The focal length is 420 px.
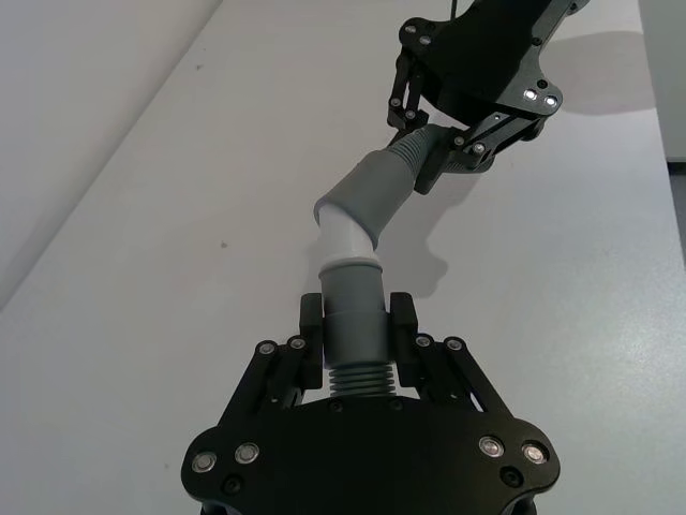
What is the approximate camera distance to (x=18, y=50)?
337mm

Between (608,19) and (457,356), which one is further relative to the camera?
(608,19)

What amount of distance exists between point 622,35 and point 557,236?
255 mm

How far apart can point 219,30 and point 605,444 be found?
547 millimetres

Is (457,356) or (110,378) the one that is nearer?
(457,356)

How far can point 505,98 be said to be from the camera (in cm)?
19.1

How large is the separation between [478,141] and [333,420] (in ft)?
0.466

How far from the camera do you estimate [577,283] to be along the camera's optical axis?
27.7 centimetres

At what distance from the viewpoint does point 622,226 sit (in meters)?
0.295

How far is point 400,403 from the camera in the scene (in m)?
0.119

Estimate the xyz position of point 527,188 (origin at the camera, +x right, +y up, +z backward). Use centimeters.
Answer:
(14.3, 5.4, -32.2)

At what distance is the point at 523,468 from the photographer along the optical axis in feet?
0.322

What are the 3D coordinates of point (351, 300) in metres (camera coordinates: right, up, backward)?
(0.003, -0.015, -0.157)

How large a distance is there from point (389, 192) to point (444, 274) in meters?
0.129

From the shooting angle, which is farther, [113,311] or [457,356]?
[113,311]

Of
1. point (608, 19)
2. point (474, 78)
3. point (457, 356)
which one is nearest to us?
point (457, 356)

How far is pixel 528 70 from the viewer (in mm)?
195

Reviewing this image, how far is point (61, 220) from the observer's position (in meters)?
0.361

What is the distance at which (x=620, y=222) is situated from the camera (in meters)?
0.296

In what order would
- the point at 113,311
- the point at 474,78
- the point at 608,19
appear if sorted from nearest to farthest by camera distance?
the point at 474,78 < the point at 113,311 < the point at 608,19

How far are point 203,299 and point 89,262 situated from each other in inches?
3.96

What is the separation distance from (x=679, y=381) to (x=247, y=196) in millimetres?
320

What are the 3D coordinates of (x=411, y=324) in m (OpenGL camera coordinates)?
(0.025, -0.024, -0.154)
